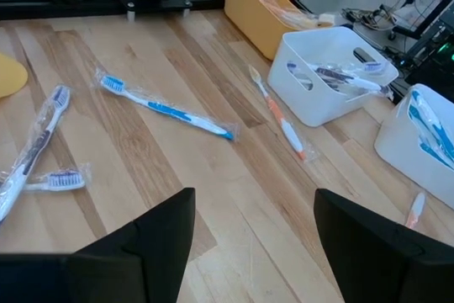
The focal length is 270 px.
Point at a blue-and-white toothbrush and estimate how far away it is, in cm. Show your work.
Pixel: (113, 83)
Edges: (102, 79), (231, 139)
Apparent span = √((231 - 102)² + (139 - 79)²) = 142 px
Real span ≈ 18.2 cm
Depth = focal length × real span / apparent span = 270 × 18.2 / 142 = 34.6 cm
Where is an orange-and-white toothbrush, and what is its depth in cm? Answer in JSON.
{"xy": [286, 126], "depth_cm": 40.7}
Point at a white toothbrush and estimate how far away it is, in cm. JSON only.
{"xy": [2, 204], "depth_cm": 23.0}
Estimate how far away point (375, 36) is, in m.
2.986
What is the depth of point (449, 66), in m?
2.396
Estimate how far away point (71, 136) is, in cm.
30.2
